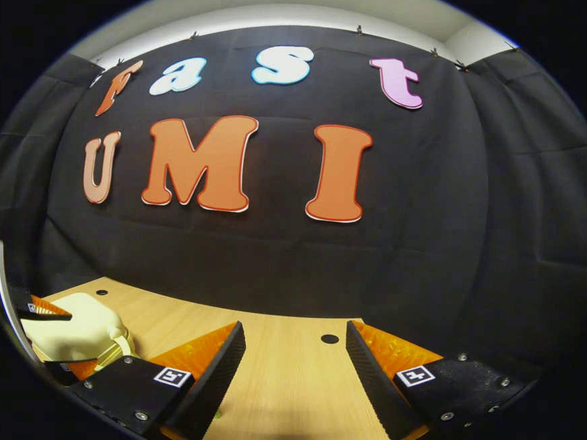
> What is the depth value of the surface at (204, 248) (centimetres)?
60.4 cm, roughly.
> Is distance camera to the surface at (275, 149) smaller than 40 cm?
No.
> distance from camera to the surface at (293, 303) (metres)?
Looks like 0.644 m.
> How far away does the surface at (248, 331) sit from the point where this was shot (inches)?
About 21.4 in from the camera.
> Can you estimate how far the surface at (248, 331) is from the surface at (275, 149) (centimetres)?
It's about 59.7 cm.
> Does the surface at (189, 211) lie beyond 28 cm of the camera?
Yes.
